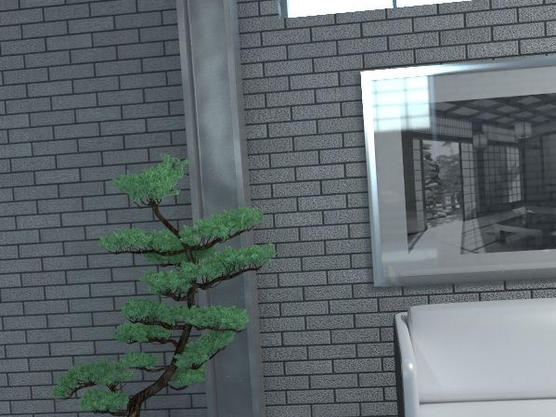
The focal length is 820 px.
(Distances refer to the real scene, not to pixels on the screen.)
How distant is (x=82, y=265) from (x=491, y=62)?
2182mm

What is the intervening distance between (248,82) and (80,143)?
884mm

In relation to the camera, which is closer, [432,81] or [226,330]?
[226,330]

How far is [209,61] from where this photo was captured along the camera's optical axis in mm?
3740

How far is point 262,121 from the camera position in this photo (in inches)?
155

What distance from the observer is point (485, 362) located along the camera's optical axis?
308 cm

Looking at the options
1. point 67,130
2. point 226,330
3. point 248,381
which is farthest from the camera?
point 67,130

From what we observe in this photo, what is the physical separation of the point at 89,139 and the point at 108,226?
433 millimetres

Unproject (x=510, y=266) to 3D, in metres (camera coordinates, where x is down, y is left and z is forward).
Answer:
(0.27, -1.08, 3.82)

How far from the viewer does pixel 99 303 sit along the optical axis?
160 inches

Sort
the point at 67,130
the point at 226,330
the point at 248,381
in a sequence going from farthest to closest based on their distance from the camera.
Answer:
the point at 67,130, the point at 248,381, the point at 226,330

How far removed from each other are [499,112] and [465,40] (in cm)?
37

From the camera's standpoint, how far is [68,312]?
4.09 metres

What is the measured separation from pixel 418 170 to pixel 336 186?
0.39m

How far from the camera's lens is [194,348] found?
2.93 metres

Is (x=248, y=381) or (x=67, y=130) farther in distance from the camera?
(x=67, y=130)

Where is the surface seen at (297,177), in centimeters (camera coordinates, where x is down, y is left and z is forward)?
(-15, -9, 393)

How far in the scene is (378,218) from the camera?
3877mm

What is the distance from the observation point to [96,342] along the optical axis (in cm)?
408

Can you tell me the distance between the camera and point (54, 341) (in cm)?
411

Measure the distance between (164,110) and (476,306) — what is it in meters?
1.76

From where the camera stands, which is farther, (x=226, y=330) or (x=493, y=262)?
(x=493, y=262)

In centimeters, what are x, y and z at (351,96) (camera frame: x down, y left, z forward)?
(-53, -34, 389)
